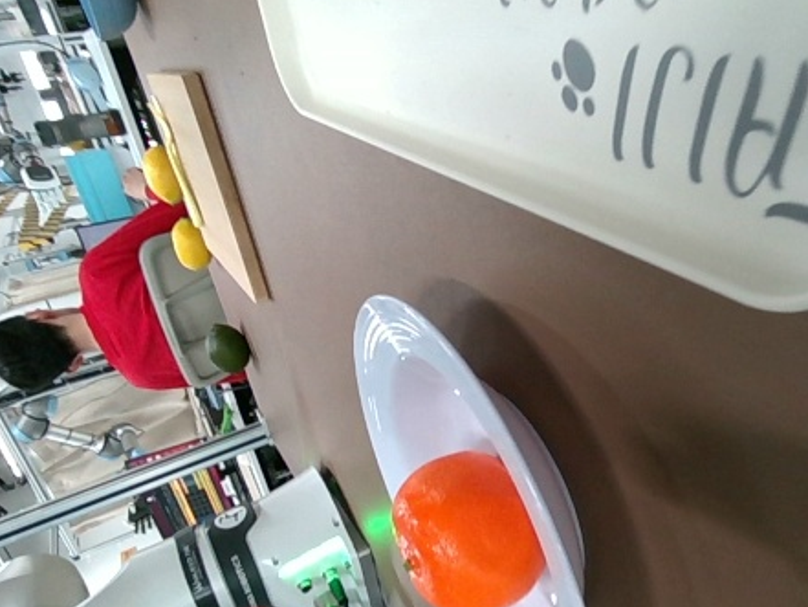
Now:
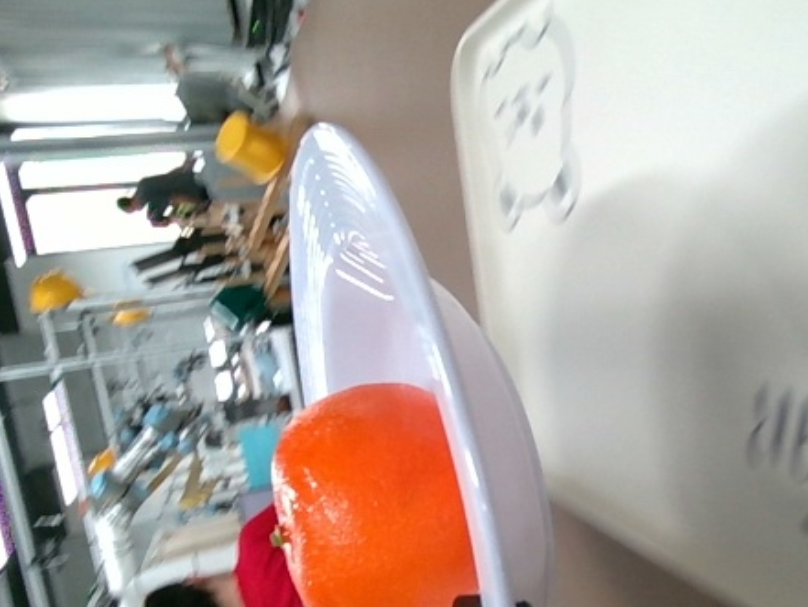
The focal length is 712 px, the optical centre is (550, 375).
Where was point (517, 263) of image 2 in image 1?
out of view
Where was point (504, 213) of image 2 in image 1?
out of view
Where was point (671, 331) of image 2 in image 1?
out of view
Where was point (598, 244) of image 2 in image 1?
out of view
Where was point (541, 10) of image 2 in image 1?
out of view
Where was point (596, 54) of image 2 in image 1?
out of view
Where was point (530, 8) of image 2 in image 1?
out of view
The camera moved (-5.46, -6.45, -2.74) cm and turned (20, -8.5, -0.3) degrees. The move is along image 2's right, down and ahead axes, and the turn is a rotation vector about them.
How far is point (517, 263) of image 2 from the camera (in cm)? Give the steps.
Same point in image 1: out of view, so can't triangulate
Depth ≈ 41.6 cm
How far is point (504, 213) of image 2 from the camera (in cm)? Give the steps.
Same point in image 1: out of view, so can't triangulate
Depth ≈ 41.9 cm
